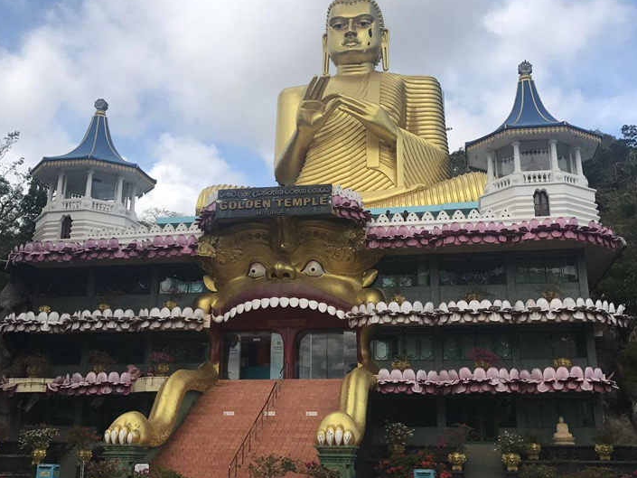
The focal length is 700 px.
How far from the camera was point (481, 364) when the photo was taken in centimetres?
2229

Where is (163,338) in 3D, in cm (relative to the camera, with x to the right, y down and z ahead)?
(-580, 373, 2622)

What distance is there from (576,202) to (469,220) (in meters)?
4.54

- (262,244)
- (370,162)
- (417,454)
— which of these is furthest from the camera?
(370,162)

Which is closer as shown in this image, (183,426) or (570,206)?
(183,426)

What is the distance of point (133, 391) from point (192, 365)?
3.21 meters

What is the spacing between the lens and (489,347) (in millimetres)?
24157

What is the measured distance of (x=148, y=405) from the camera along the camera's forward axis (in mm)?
23982

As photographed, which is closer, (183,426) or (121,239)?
(183,426)

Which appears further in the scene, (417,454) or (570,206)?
(570,206)

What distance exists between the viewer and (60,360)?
2704 centimetres

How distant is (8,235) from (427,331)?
20500 mm

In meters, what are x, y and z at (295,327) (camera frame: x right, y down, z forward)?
(-0.81, 3.16, 24.94)

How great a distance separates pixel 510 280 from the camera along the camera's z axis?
24.4 m

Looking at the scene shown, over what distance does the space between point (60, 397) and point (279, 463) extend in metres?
12.7

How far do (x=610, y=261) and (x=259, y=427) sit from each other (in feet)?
48.9

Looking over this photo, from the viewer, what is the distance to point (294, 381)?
897 inches

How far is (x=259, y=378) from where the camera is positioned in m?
29.4

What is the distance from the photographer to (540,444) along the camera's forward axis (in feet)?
68.0

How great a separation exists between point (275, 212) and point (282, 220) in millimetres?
845

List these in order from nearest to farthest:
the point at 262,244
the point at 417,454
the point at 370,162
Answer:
1. the point at 417,454
2. the point at 262,244
3. the point at 370,162

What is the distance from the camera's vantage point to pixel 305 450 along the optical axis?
18771 millimetres

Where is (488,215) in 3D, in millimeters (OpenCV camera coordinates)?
(5875, -813, 24283)
